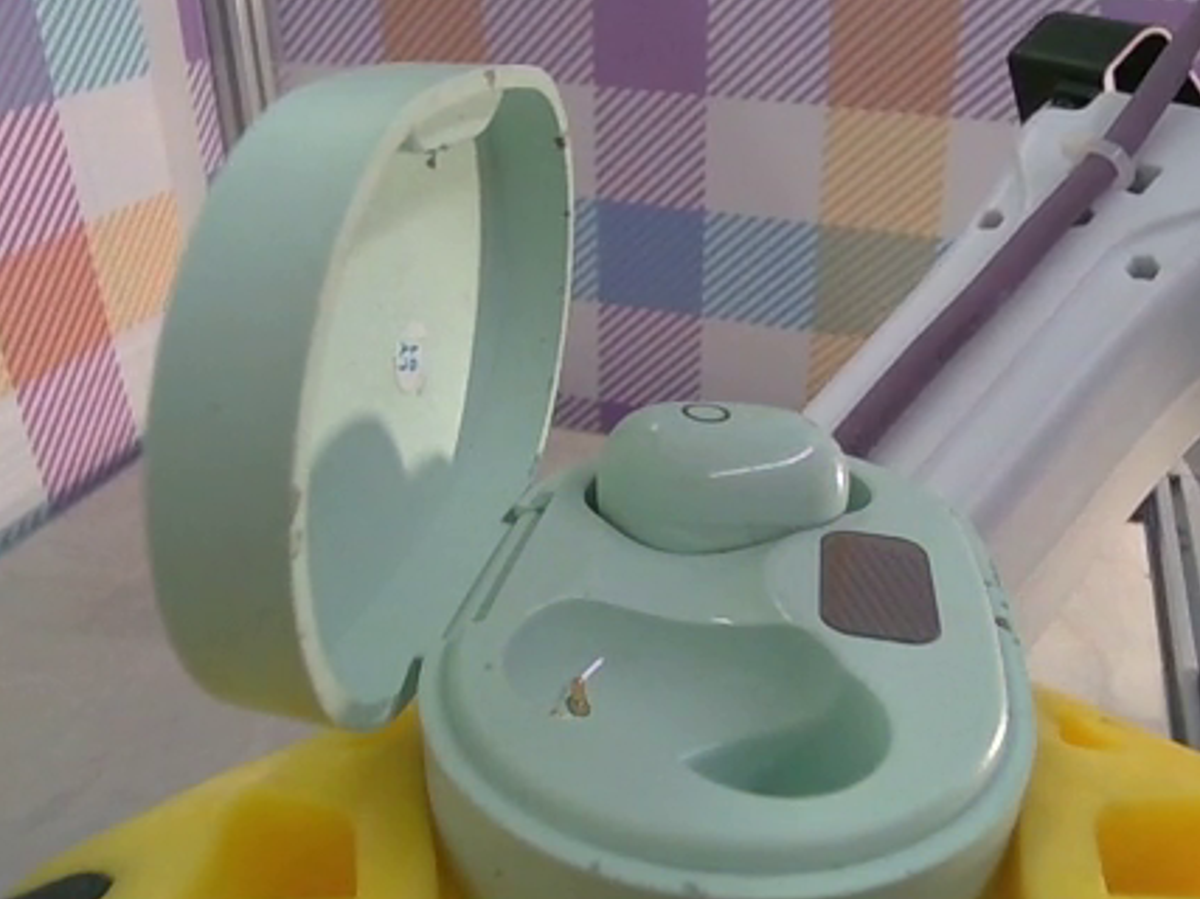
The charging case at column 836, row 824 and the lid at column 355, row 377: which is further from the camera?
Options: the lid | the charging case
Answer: the lid
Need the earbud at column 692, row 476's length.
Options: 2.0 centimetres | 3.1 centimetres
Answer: 2.0 centimetres
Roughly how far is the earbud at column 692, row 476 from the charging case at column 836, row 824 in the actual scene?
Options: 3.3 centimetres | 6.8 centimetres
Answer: 3.3 centimetres
